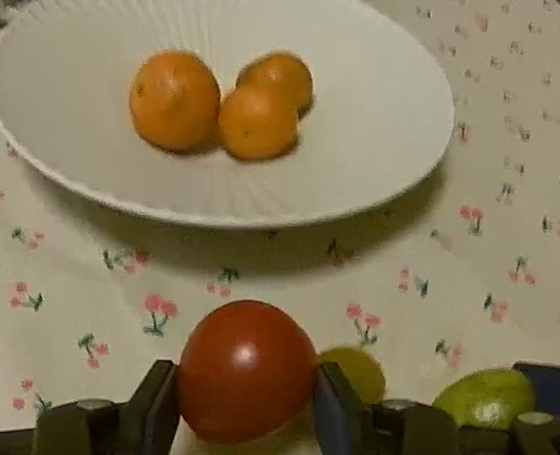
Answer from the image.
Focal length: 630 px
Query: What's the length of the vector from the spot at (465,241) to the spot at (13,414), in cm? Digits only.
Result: 19.9
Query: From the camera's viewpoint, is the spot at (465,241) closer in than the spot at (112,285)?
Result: No.
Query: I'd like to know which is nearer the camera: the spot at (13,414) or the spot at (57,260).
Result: spot at (13,414)
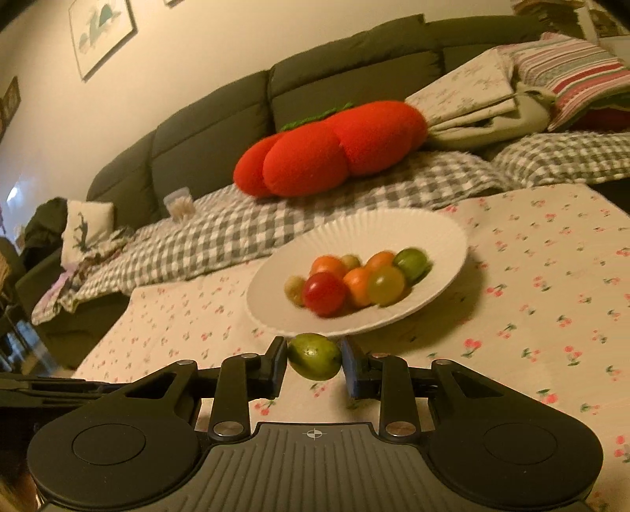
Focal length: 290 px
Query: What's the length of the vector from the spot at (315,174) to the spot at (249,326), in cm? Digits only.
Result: 22.8
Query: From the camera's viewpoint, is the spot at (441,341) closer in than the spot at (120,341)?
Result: Yes.
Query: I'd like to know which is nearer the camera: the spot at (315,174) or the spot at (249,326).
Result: spot at (249,326)
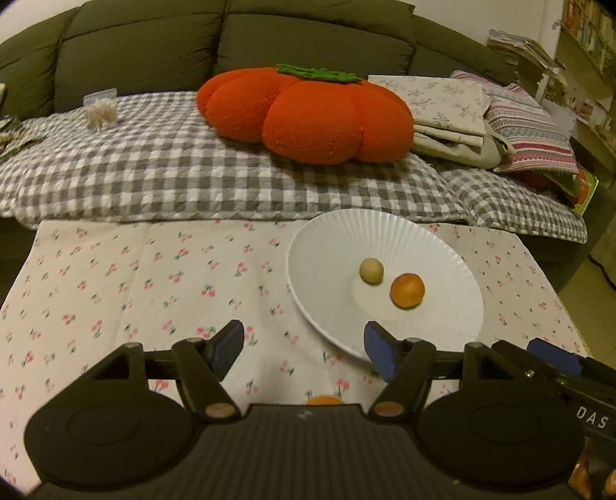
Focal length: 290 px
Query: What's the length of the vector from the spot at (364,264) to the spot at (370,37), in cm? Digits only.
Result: 75.6
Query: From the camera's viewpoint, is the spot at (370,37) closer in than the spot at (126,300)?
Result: No.
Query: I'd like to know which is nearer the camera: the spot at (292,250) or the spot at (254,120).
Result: spot at (292,250)
